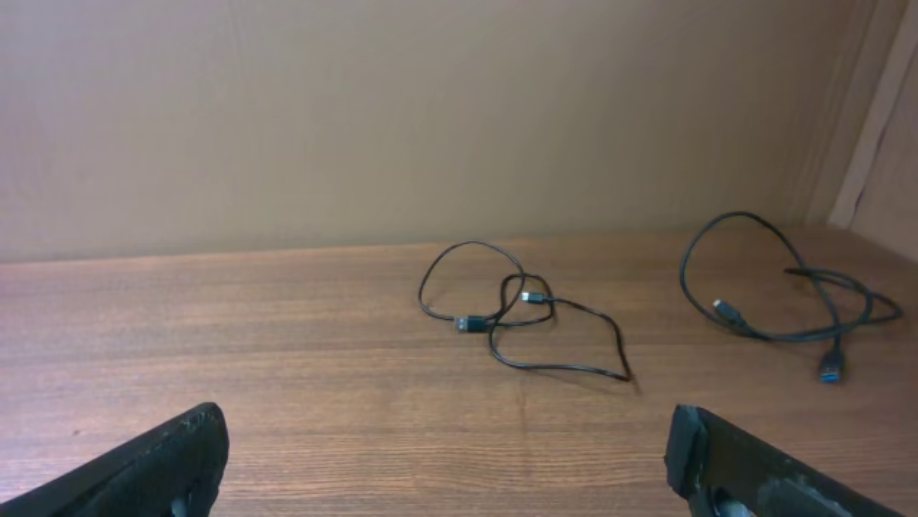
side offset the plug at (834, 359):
31.2 cm to the right
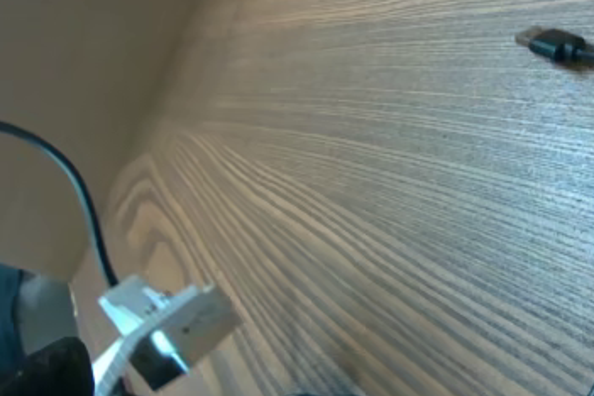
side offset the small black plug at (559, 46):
8.1 cm to the right
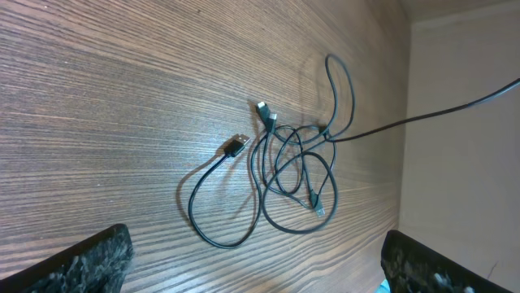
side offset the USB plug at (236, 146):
2.6 cm to the left
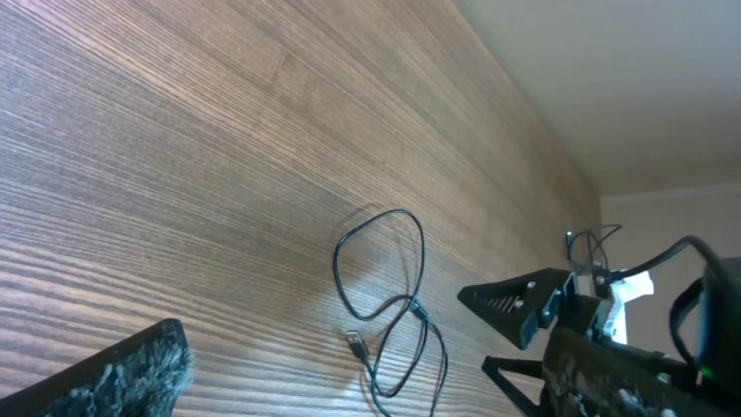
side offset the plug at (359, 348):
1.1 cm to the left
